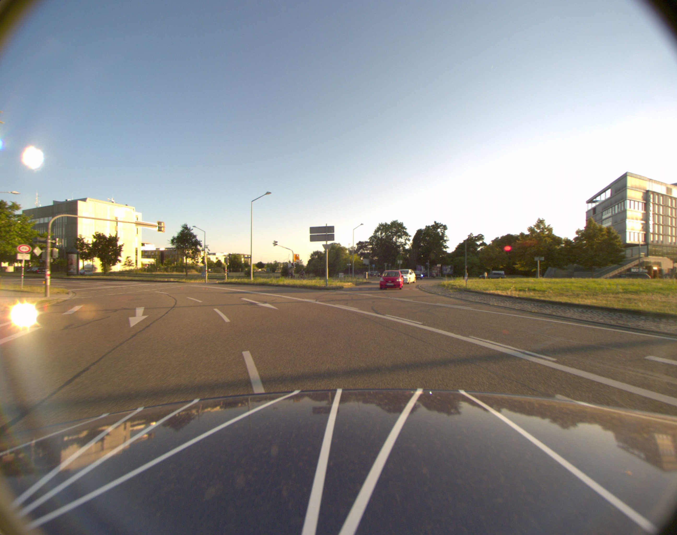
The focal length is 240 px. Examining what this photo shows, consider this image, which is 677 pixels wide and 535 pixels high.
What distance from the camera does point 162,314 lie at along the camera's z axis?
30.8ft

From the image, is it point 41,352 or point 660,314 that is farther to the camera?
point 660,314

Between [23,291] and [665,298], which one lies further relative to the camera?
[23,291]

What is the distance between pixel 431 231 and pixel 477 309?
6321 centimetres

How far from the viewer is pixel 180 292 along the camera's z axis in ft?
60.3

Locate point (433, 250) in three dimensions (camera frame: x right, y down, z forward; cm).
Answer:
(2533, -534, 6417)

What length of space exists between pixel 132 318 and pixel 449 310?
460 inches

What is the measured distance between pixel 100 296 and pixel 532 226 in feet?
226

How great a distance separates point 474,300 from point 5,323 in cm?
1794

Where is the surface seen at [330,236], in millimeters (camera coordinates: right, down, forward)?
(-770, -2632, 18824)

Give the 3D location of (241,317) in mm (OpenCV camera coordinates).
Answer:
(-3460, 1680, 8392)

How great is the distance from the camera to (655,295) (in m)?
11.0

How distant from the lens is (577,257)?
48944mm

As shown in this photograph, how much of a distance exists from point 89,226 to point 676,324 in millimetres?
119250

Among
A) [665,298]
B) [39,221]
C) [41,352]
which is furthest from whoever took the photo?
[39,221]

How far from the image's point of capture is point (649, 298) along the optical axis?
33.7ft

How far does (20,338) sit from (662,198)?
415ft

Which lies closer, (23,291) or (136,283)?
(23,291)

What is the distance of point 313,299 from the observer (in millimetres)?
13188

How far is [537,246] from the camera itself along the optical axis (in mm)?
51287

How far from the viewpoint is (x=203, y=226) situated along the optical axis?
156ft

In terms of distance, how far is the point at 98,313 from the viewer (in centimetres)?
976

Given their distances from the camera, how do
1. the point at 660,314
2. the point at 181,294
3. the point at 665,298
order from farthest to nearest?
the point at 181,294 → the point at 665,298 → the point at 660,314
